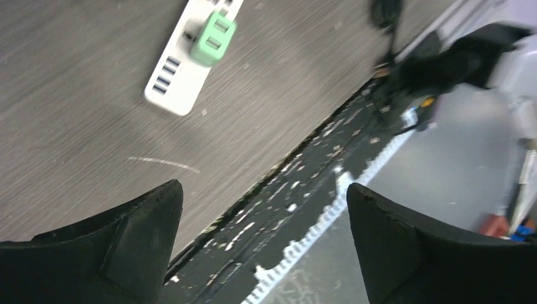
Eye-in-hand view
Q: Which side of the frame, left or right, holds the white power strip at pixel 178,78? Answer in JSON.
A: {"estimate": "left"}
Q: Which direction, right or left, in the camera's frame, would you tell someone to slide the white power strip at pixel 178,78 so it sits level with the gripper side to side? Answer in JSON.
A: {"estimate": "right"}
